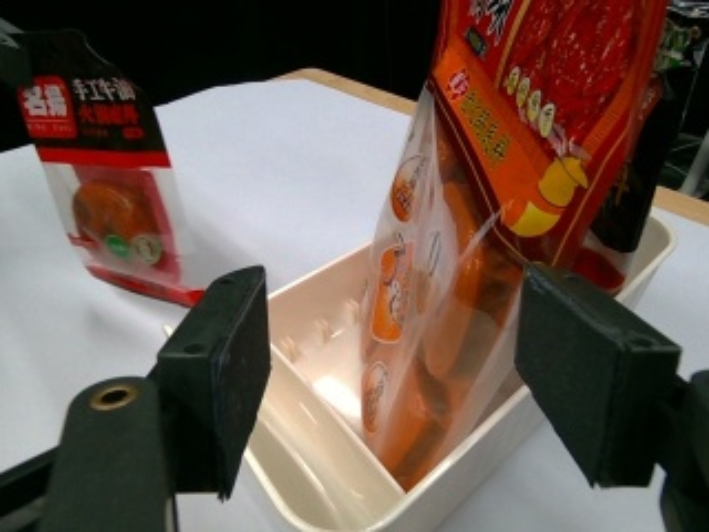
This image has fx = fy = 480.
### what depth is pixel (29, 74) at
Answer in centimeters.
26

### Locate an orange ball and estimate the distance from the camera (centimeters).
can't see any orange ball

### Tell me how far into the scene the bin at (351, 488) sits, measured from the camera. Answer in centimeters.
22

### Quick sanity check: pixel (696, 486) more than 13cm out from the camera? Yes or no?
no

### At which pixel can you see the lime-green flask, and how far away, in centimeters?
no lime-green flask visible

### Find a packet and give the pixel.
(107, 189)

